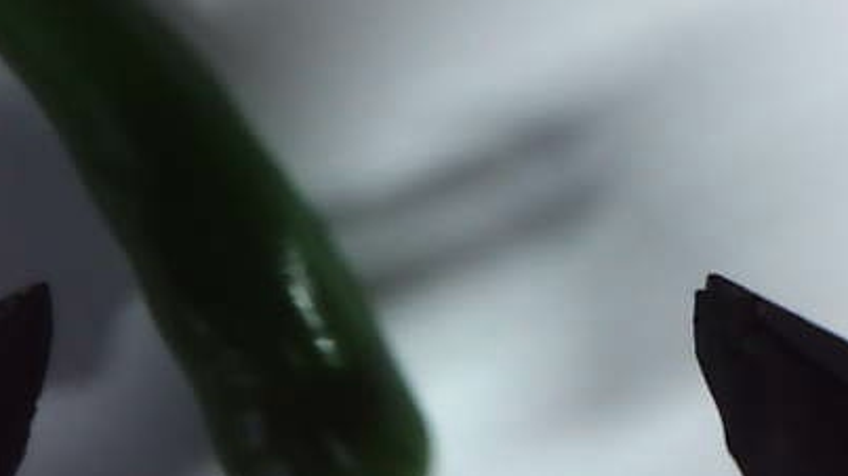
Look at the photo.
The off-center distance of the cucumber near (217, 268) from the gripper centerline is 1in to the left.
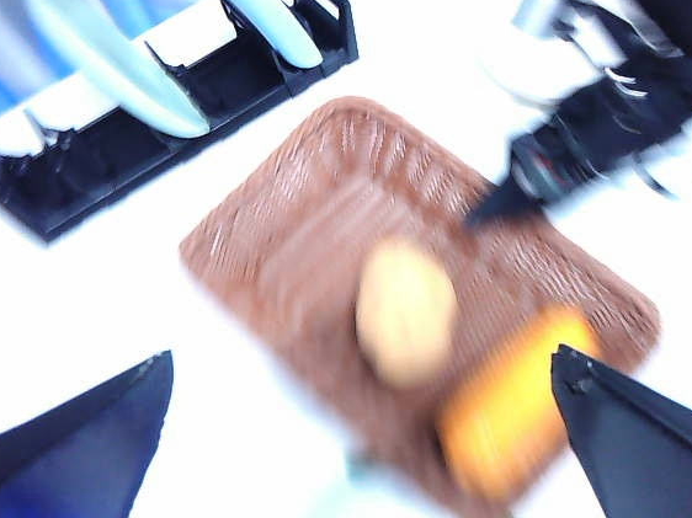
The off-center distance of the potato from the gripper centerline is 1in to the right.
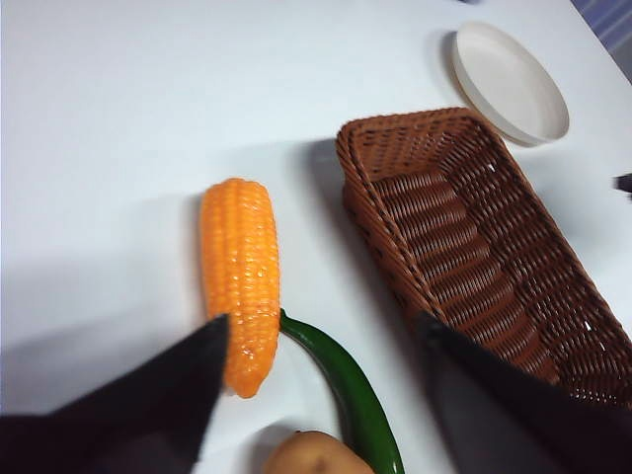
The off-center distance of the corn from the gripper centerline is 2in to the left.
